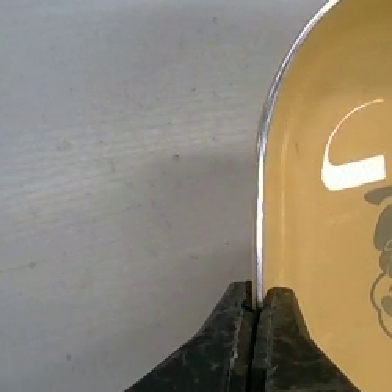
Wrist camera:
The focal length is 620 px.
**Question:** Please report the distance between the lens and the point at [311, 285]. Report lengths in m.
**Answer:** 0.165 m

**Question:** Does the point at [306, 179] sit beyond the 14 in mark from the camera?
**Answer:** nope

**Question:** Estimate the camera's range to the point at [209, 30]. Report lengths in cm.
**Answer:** 25.0 cm

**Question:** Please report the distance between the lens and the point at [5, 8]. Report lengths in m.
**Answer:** 0.231 m

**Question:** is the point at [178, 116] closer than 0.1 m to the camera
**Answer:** nope

